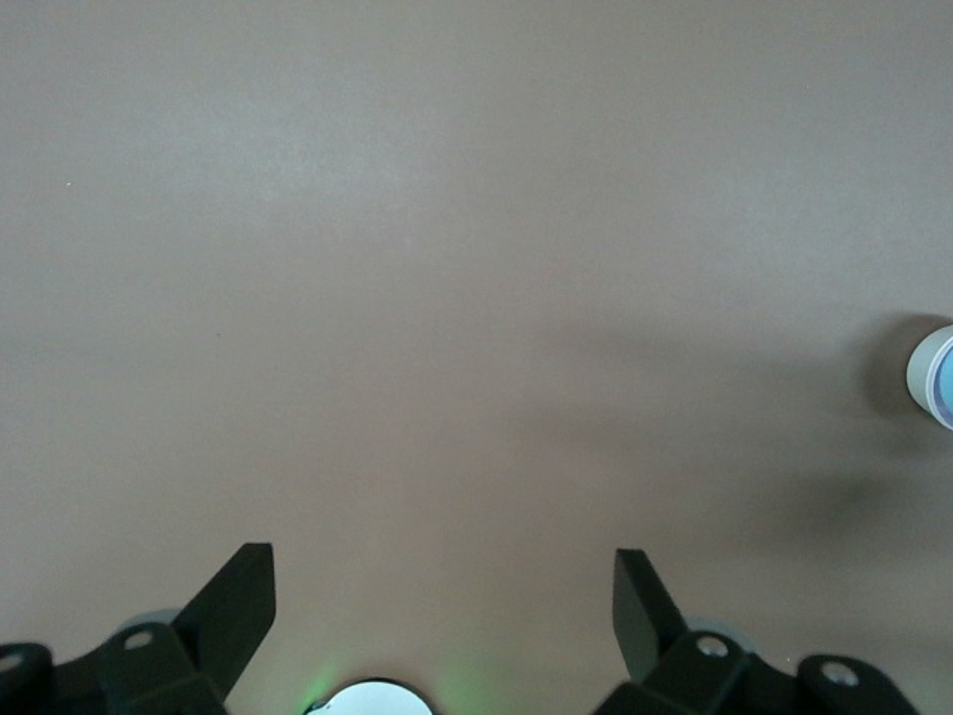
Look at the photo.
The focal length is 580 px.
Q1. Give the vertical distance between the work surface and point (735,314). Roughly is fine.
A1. 0 millimeters

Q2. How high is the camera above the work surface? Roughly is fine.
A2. 600 millimeters

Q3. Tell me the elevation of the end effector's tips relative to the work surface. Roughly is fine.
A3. 451 millimeters

